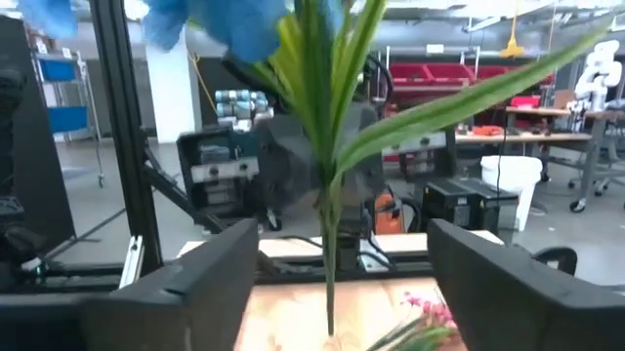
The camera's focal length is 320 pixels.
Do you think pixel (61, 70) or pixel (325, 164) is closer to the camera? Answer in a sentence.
Of pixel (61, 70) and pixel (325, 164), the lower depth value goes to pixel (325, 164).
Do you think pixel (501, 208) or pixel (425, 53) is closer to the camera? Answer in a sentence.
Of pixel (501, 208) and pixel (425, 53), the lower depth value goes to pixel (501, 208).
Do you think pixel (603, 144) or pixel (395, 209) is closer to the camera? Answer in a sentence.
Of pixel (603, 144) and pixel (395, 209), the lower depth value goes to pixel (395, 209).
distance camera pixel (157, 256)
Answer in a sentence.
The depth of pixel (157, 256) is 0.57 metres.
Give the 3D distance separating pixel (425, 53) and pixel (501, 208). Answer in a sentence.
The distance of pixel (425, 53) from pixel (501, 208) is about 2.67 metres.
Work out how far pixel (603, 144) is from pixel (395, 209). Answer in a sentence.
Pixel (603, 144) and pixel (395, 209) are 2.66 metres apart.
